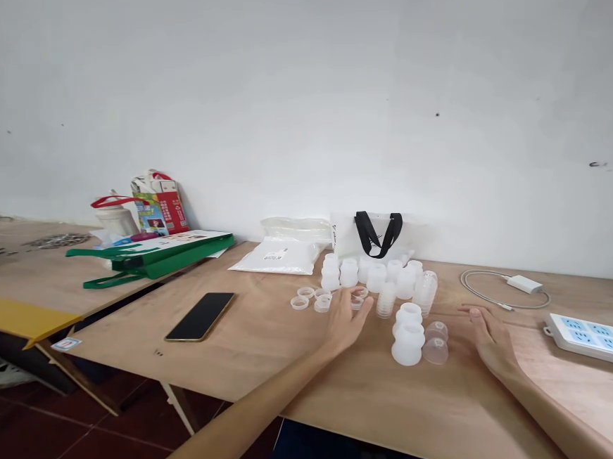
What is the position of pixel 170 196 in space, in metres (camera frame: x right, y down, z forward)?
(-0.525, -0.174, 0.977)

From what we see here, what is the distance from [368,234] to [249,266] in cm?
41.7

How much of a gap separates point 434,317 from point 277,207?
27.38 inches

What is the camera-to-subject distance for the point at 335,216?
2.153 feet

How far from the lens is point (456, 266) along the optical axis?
689mm

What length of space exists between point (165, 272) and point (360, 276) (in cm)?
61.1

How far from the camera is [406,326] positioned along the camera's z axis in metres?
0.36

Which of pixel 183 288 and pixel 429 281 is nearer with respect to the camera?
pixel 429 281

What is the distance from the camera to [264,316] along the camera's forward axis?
544 millimetres

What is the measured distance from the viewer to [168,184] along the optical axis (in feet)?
3.18

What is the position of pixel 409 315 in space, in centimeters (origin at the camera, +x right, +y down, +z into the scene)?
(18.8, 20.6, 38.2)

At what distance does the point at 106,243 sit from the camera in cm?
82.0

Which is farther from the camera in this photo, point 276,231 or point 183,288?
point 276,231

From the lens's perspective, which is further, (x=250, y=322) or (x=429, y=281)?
(x=250, y=322)

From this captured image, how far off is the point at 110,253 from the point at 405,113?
988mm

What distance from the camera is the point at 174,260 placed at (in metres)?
0.81

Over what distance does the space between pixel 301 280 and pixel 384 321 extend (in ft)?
0.93

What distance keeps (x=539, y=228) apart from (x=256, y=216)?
958 mm

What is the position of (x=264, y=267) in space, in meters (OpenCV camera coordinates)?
(-0.125, 0.160, 0.740)

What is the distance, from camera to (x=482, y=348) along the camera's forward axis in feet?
1.11

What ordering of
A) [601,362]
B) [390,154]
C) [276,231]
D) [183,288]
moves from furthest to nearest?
1. [276,231]
2. [183,288]
3. [390,154]
4. [601,362]

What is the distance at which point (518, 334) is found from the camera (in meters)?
0.41

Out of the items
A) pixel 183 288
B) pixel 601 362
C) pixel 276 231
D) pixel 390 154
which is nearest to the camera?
pixel 601 362
